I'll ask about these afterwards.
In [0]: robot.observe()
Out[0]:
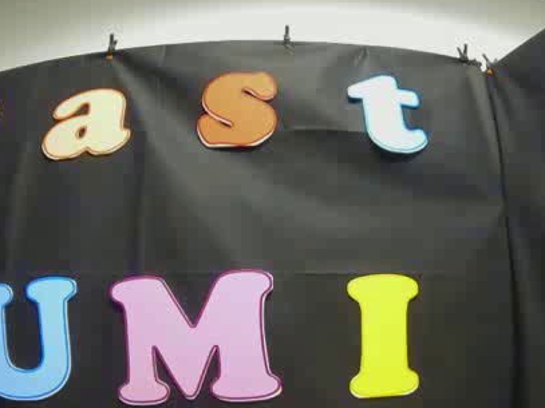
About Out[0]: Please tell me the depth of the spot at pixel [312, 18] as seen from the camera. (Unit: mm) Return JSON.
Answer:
{"answer_mm": 1403}
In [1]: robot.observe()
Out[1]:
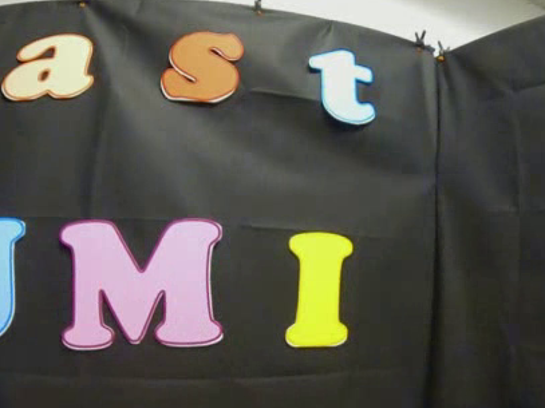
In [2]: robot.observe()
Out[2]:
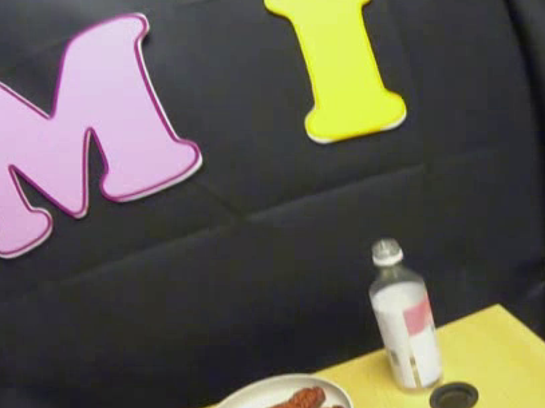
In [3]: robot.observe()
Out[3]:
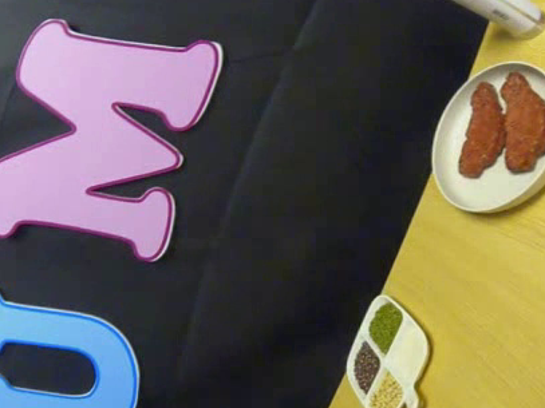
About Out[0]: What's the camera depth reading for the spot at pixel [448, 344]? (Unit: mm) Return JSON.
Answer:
{"answer_mm": 869}
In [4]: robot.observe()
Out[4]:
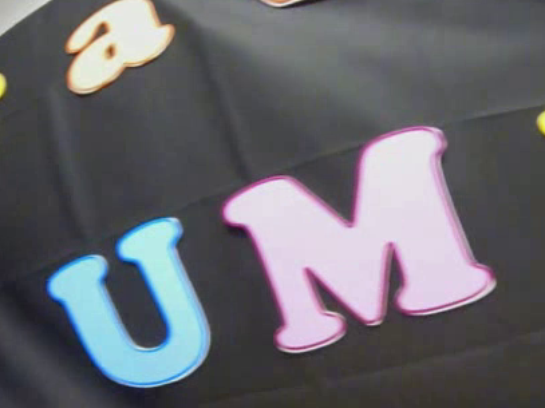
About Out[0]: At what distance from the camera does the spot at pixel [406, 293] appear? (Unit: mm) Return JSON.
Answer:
{"answer_mm": 914}
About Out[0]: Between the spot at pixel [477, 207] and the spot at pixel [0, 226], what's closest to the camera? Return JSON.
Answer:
{"answer": "spot at pixel [0, 226]"}
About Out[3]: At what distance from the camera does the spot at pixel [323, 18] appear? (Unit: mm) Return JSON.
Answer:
{"answer_mm": 598}
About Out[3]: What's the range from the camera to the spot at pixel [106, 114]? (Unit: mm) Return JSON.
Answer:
{"answer_mm": 564}
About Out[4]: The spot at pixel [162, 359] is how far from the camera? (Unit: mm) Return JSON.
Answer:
{"answer_mm": 684}
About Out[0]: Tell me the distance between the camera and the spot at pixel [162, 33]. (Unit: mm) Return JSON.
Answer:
{"answer_mm": 1265}
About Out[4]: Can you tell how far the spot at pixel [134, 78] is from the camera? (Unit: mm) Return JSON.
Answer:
{"answer_mm": 736}
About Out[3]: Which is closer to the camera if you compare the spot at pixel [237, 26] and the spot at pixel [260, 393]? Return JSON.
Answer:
{"answer": "spot at pixel [237, 26]"}
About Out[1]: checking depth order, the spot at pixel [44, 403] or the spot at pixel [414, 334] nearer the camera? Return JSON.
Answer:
{"answer": "spot at pixel [44, 403]"}
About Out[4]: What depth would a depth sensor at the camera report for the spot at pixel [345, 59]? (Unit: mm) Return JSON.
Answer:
{"answer_mm": 658}
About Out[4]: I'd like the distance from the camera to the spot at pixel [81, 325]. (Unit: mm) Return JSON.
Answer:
{"answer_mm": 712}
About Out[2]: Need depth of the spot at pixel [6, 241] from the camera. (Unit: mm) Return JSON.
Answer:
{"answer_mm": 556}
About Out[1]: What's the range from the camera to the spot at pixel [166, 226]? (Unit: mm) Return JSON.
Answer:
{"answer_mm": 920}
